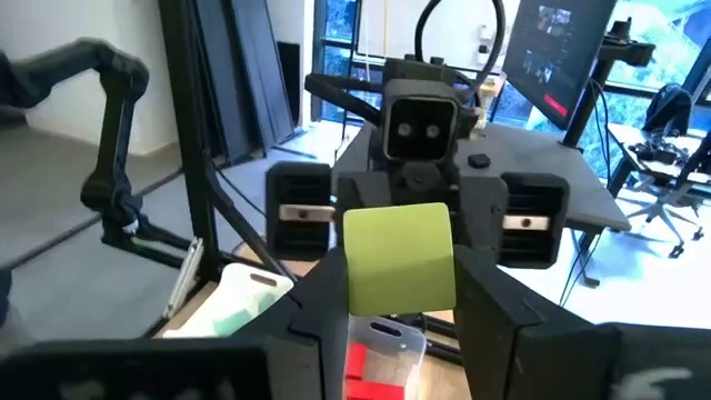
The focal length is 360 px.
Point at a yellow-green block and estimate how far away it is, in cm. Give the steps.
Pixel: (396, 237)
Opposite edges: (395, 207), (403, 312)
Size in pixels = sqrt((403 - 395)^2 + (312 - 207)^2) = 105 px
Physical size: about 2.9 cm
Distance from the camera = focal length * physical size / size in pixels = 360 * 2.9 / 105 = 9.9 cm
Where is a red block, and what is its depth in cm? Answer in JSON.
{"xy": [357, 349], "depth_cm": 63.1}
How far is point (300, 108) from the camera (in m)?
3.592
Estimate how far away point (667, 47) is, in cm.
271.0
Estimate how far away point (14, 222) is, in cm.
202.1
